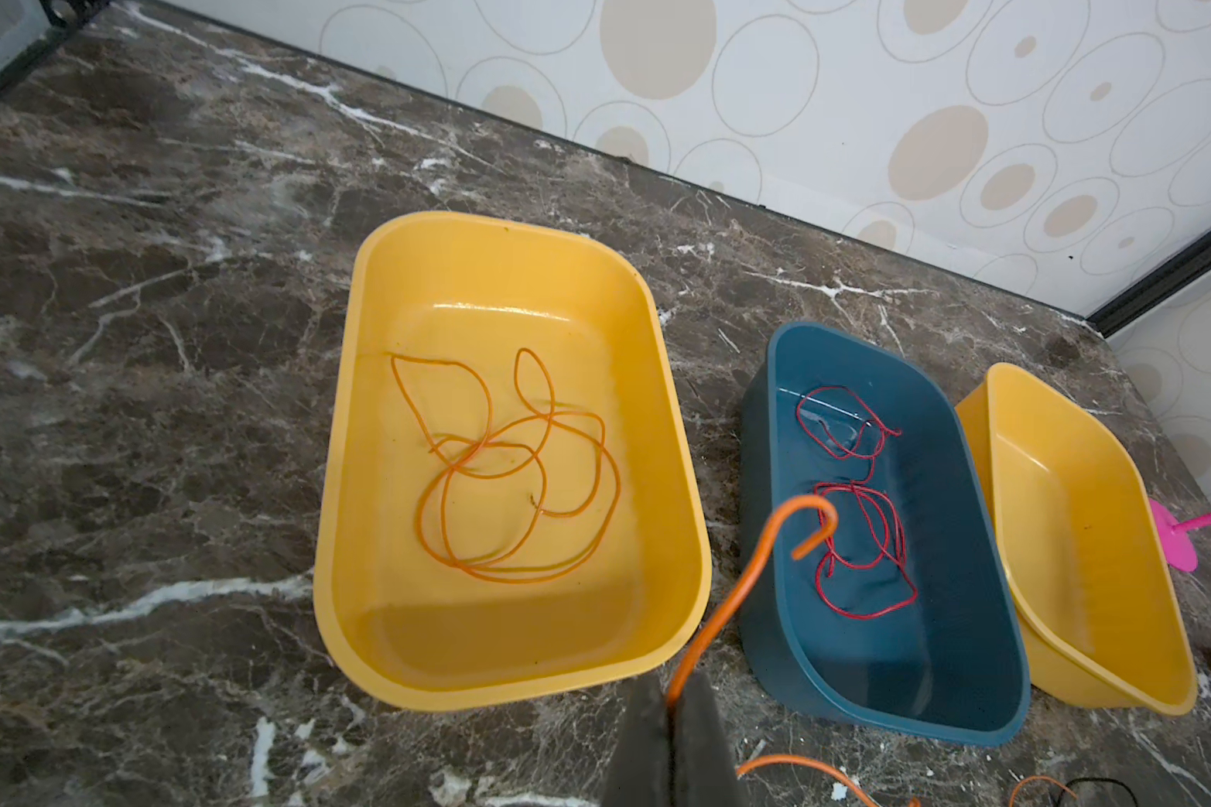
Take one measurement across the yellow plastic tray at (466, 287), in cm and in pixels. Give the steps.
True size ≈ 16.3 cm
Opposite edges: (330, 449), (697, 492)
Size in the image = √((697 − 330)² + (492 − 449)²) = 370 px
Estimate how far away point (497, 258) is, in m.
0.324
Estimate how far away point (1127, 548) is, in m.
0.418
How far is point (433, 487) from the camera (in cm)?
28.0
